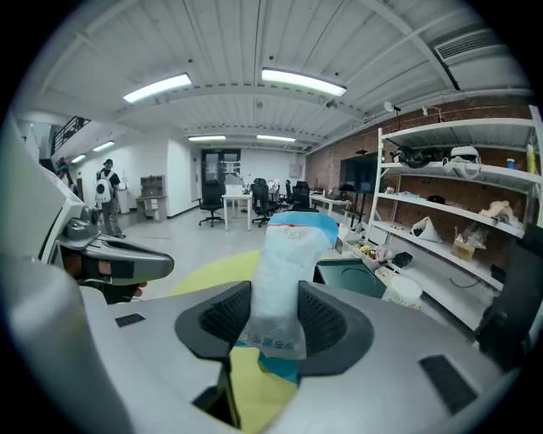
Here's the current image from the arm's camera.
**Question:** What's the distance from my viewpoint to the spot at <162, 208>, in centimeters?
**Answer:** 315 centimeters

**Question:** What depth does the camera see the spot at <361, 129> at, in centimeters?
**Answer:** 243 centimeters

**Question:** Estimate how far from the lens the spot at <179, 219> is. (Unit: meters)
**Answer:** 3.42 meters

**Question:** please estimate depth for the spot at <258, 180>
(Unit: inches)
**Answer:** 114 inches

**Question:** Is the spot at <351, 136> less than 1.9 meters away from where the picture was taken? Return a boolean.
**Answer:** false

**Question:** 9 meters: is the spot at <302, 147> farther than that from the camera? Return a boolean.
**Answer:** false

